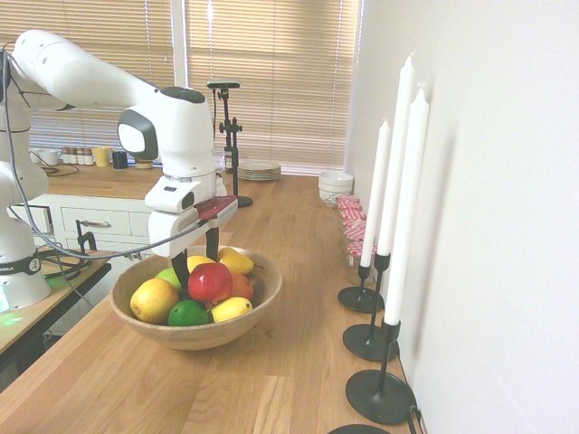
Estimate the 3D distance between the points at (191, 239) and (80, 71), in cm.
37.6
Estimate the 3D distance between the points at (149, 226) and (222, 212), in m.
0.169
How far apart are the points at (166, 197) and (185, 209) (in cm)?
3.8
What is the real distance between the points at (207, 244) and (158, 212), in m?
0.172
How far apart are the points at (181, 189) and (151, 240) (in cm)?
9.4
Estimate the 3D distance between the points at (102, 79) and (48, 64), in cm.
8.9
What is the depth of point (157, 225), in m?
0.556
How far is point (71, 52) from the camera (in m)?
0.659
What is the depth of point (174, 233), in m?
0.573
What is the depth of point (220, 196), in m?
0.693
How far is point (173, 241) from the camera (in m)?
0.574
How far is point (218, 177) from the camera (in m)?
0.700
